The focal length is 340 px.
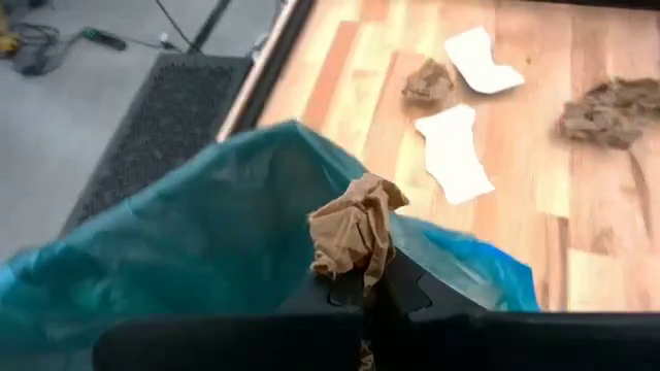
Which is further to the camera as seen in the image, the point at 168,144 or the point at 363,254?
the point at 168,144

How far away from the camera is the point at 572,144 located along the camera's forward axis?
0.365 meters

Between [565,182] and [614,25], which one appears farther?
[614,25]

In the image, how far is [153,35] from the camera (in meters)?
1.791

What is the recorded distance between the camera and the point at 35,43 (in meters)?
1.835

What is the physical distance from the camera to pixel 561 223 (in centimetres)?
33.0

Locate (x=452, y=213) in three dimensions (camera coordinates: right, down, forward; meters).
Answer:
(0.124, 0.026, 0.348)

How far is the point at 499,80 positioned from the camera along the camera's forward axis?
41.2 cm

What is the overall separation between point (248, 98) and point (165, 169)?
31.2cm

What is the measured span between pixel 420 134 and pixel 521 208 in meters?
0.135

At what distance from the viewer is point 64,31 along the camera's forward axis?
1875 mm

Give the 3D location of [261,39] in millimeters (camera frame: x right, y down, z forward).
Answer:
(-358, -750, 1669)

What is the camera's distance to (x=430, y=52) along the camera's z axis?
1.473ft

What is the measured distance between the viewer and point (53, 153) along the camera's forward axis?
4.891ft

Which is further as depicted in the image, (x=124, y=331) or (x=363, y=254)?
(x=363, y=254)

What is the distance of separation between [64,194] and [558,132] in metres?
1.712

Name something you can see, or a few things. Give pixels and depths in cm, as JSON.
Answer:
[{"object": "crumpled brown paper scrap", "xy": [355, 236], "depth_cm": 8.3}]

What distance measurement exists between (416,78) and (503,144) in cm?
12.9
